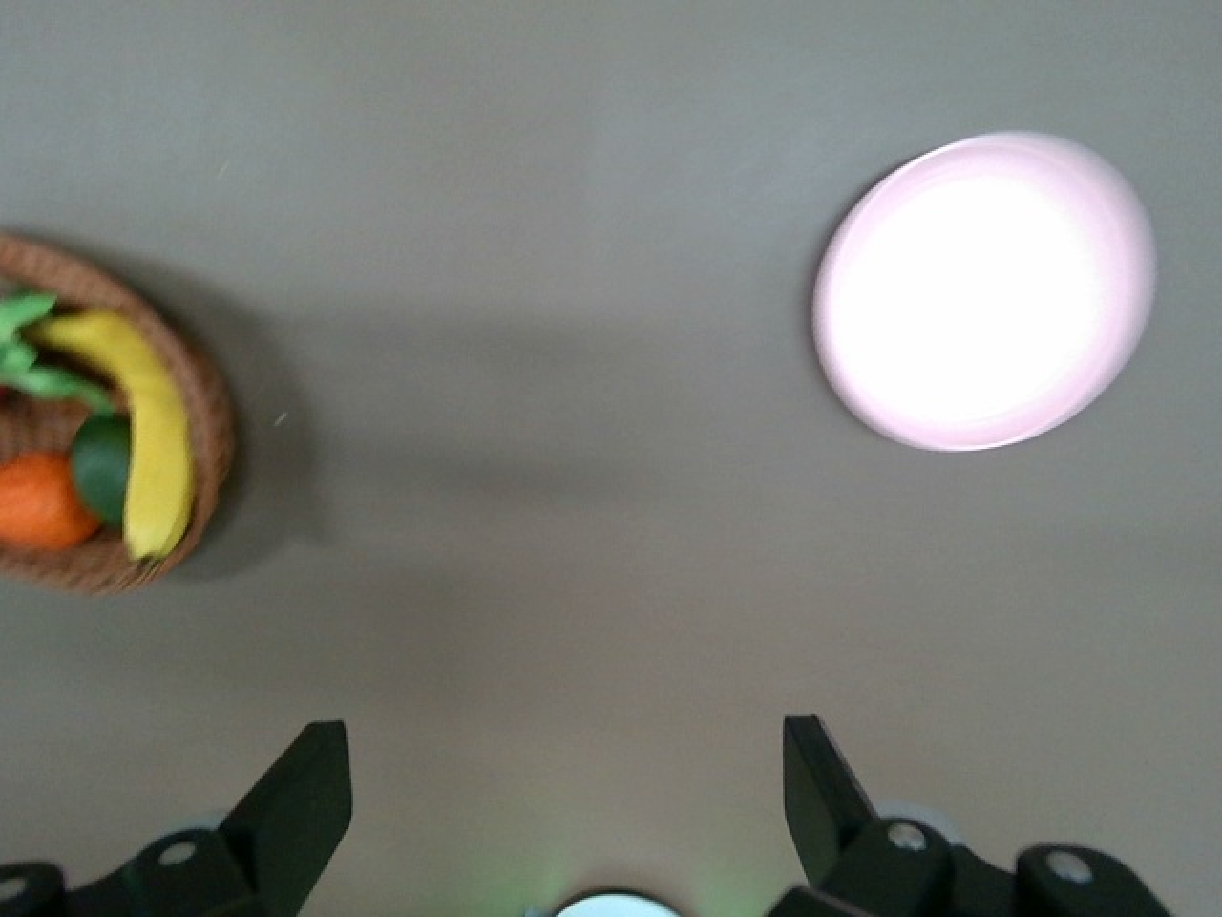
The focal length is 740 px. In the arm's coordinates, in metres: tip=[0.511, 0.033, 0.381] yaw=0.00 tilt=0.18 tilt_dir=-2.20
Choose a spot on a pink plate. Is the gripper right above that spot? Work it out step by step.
Pink plate: at (984, 289)
Spot straight below the gripper: (652, 405)
Error right in the image ~ 0.219 m
Error up in the image ~ 0.080 m
Image right, in the arm's axes = (cos(yaw), sin(yaw)) = (cos(0.00), sin(0.00)) = (1.000, 0.000)
Image up, in the arm's axes = (-sin(yaw), cos(yaw)) = (0.000, 1.000)
Move = error right * image right + error up * image up = 0.219 * (1.000, 0.000) + 0.080 * (0.000, 1.000) = (0.219, 0.080) m
Goal = tip + move = (0.511, 0.033) + (0.219, 0.080) = (0.730, 0.113) m
Distance to move = sqrt(0.219**2 + 0.080**2) = 0.233 m
Lined up (within 0.02 m)? 0.233 >= 0.02, so no
